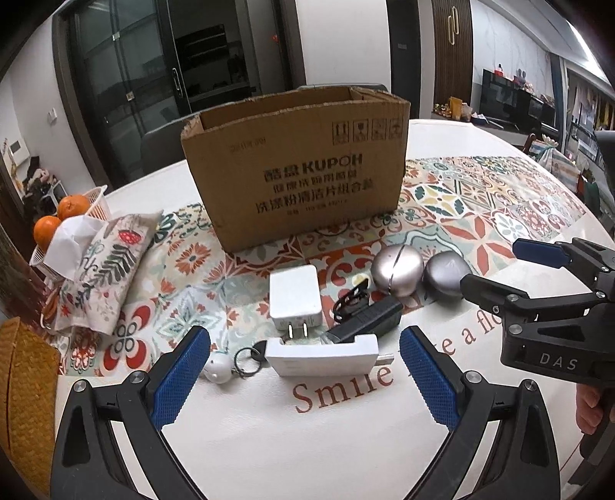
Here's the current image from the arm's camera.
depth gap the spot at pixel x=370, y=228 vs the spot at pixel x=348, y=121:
4 inches
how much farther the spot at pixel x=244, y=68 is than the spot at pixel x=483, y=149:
73 inches
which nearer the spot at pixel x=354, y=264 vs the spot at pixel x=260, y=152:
The spot at pixel x=260, y=152
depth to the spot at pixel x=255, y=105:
11 inches
